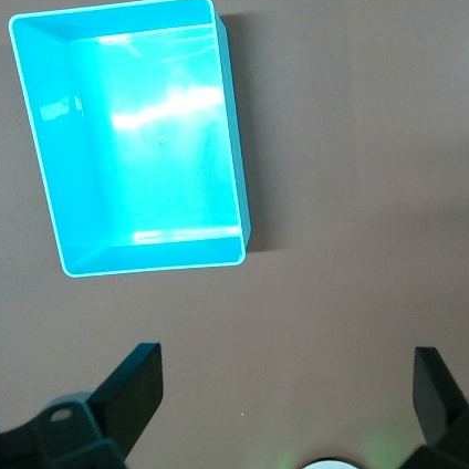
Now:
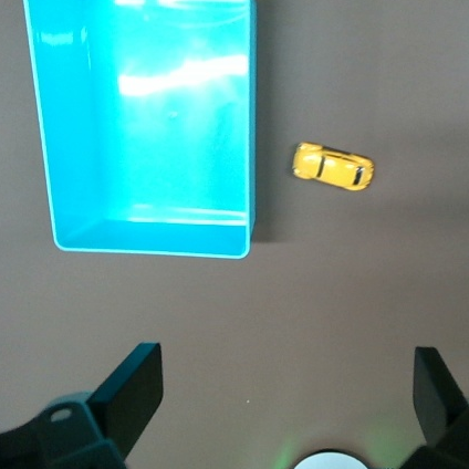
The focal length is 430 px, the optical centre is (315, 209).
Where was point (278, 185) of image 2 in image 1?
[269, 197]
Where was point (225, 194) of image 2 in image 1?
[218, 207]
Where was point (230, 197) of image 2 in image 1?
[223, 210]
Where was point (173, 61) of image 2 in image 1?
[157, 91]
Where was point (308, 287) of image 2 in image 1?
[307, 291]
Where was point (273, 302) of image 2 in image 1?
[276, 309]
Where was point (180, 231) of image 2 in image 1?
[180, 249]
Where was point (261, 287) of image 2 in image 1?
[263, 295]
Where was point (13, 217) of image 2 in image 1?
[25, 252]
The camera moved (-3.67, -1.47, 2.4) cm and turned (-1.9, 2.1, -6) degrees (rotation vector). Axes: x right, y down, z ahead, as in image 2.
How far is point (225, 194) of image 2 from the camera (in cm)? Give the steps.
In image 1: (218, 207)
Lens distortion: small
With the camera's turn undone = (218, 207) rotated by (1.9, -2.1, 6) degrees = (203, 182)
Shift in x = 203 - 225 = -22 px
Pixels from centre = 203 - 315 = -112 px
Depth = (focal length * move right - pixels from centre * move ahead) / shift = (430 * (-3.67) - (-112) * 2.4) / (-22) = (-1578.1 - (-268.8)) / (-22) = -1309.3 / (-22) = 59.5 cm
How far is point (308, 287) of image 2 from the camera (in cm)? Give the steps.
In image 1: (307, 291)
Lens distortion: small
With the camera's turn undone = (307, 291) rotated by (1.9, -2.1, 6) degrees = (284, 274)
Shift in x = 284 - 308 = -24 px
Pixels from centre = 284 - 315 = -31 px
Depth = (focal length * move right - pixels from centre * move ahead) / shift = (430 * (-3.67) - (-31) * 2.4) / (-24) = (-1578.1 - (-74.4)) / (-24) = -1503.7 / (-24) = 62.7 cm
